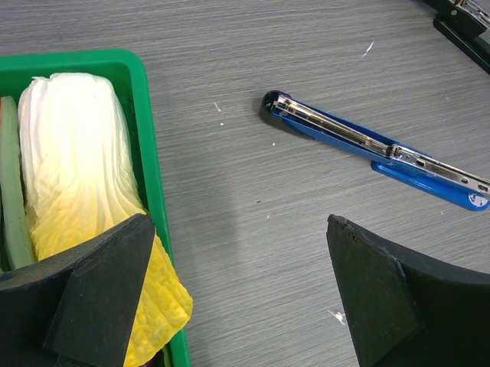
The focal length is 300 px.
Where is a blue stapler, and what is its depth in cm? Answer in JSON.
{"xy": [393, 160], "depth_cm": 30.2}
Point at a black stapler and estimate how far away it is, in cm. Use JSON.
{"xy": [462, 19], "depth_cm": 34.1}
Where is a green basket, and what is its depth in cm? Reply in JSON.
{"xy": [118, 65], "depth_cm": 22.3}
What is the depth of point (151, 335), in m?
0.163
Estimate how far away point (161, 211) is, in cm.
21.8
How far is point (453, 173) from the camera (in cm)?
31.0
